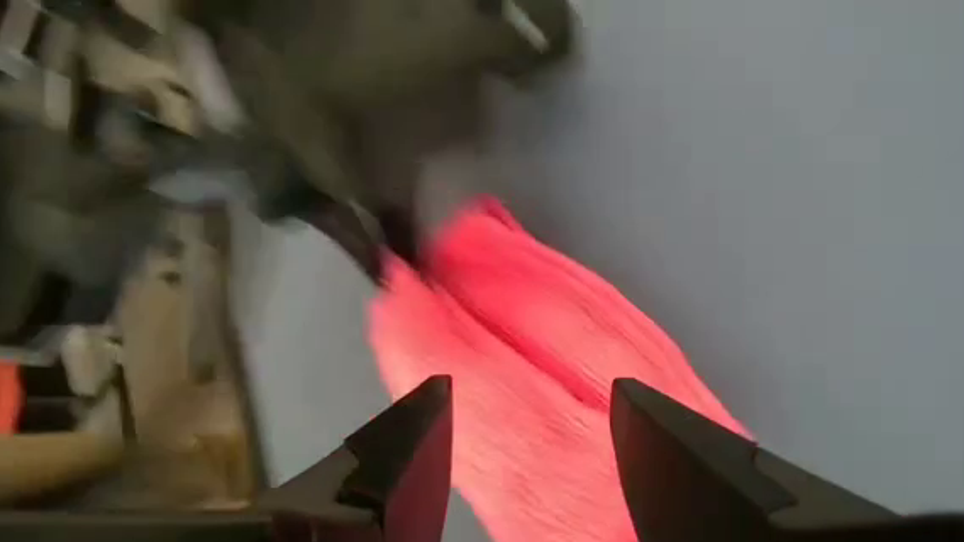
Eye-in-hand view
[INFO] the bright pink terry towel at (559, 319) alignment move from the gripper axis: Right by 0.022 m / down by 0.026 m
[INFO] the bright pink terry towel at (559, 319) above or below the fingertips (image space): Above
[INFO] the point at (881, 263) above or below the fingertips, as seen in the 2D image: Above
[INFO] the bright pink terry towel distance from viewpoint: 0.218 m
